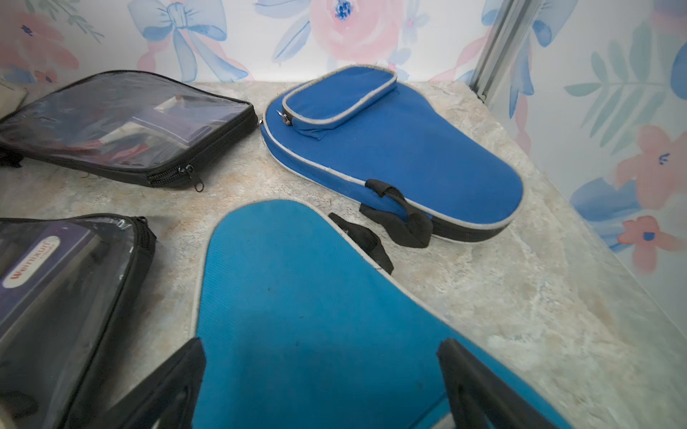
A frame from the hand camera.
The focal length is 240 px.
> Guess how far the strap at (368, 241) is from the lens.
19.9 cm
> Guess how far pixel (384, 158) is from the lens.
24.7 cm
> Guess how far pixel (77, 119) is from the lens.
30.2 cm
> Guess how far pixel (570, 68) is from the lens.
30.9 cm
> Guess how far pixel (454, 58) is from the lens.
43.6 cm
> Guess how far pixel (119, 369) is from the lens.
16.5 cm
